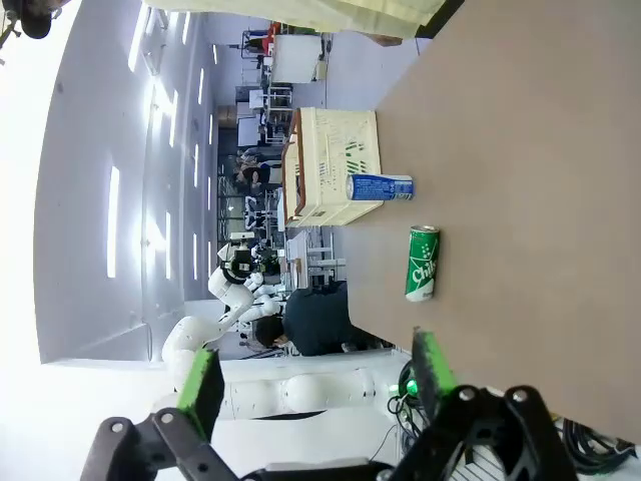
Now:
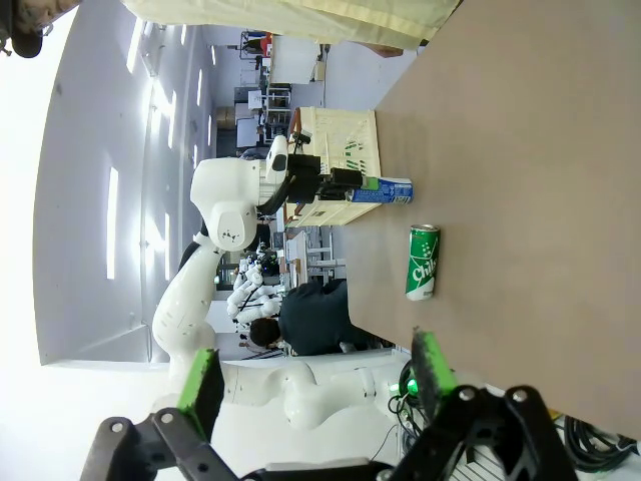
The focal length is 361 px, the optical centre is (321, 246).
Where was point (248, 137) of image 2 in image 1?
[250, 136]
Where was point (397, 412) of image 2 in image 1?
[396, 412]
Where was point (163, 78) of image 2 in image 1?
[165, 77]
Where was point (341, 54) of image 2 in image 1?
[342, 53]
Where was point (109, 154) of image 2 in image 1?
[111, 154]
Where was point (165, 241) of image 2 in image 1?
[166, 239]
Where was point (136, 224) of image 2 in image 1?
[137, 223]
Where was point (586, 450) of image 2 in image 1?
[584, 452]
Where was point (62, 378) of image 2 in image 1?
[62, 376]
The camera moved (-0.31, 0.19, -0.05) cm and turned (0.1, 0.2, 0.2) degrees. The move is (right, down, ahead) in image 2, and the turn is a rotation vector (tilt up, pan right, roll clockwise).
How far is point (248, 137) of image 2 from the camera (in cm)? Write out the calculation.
In image 1: (250, 136)
Lens distortion: small
With the camera's turn undone = (250, 136) rotated by (-0.1, -0.2, -0.2) degrees = (248, 137)
Parallax in x = 248 - 248 = 0 px, too small to triangulate
Estimated depth: about 518.5 cm
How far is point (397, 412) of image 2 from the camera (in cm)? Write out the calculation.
In image 1: (396, 412)
Lens distortion: too large to triangulate
Estimated depth: about 90.9 cm
